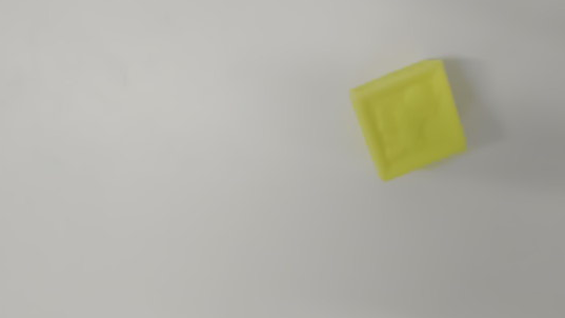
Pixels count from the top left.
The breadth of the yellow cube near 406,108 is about 5.4 centimeters.
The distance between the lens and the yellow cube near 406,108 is 30.9 centimeters.
